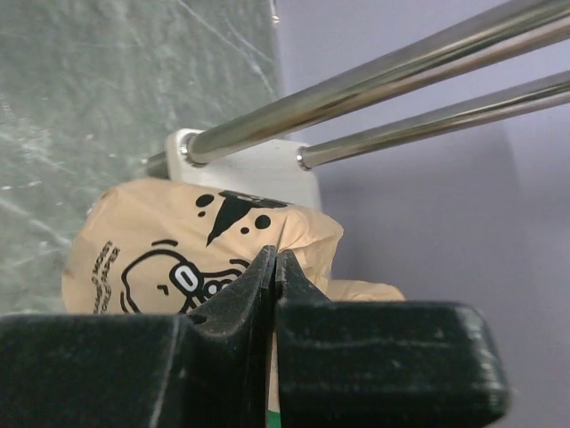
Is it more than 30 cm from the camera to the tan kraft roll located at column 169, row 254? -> No.
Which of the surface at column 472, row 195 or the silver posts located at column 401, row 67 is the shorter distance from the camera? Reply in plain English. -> It looks like the silver posts located at column 401, row 67 is nearer.
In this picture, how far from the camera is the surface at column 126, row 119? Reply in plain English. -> Approximately 33 cm.
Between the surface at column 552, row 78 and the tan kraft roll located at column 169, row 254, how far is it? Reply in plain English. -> Estimated: 31 cm.
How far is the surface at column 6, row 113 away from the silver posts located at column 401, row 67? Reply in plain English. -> Approximately 28 cm.
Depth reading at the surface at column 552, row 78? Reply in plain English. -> The depth is 27 cm.
